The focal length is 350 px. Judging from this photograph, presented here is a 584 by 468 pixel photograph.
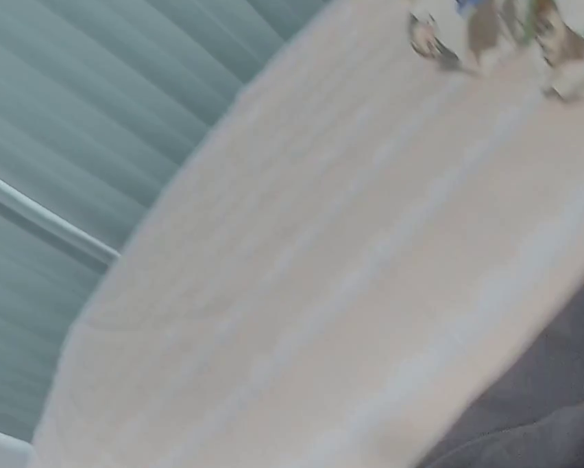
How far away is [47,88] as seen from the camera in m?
1.108

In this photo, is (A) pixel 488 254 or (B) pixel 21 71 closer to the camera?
(A) pixel 488 254

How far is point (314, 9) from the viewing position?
122.9 cm

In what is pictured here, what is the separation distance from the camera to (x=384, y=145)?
280 mm

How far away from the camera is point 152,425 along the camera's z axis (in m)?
0.308

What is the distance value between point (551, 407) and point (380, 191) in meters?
0.180

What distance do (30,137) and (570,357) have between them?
1.555 meters

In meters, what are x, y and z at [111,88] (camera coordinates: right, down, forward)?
(-0.634, -0.528, 1.175)

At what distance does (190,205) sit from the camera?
0.652m

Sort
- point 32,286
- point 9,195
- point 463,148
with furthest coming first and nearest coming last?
1. point 32,286
2. point 9,195
3. point 463,148

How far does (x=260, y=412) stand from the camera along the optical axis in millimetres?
209

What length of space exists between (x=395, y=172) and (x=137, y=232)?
0.924m

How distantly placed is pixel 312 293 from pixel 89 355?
0.685 m

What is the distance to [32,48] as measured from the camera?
103.2 centimetres

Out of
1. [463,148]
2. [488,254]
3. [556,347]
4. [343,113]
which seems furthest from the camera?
[343,113]

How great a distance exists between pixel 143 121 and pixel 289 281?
121.4cm

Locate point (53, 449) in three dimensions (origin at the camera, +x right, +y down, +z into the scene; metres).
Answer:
(-0.519, 0.430, 0.584)

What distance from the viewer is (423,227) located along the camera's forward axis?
19.8 cm

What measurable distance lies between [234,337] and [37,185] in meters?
1.363

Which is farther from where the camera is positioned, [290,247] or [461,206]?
[290,247]

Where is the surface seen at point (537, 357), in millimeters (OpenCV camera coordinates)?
(93, 44, 111)

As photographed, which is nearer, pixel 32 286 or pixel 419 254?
pixel 419 254

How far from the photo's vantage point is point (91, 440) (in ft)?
1.397
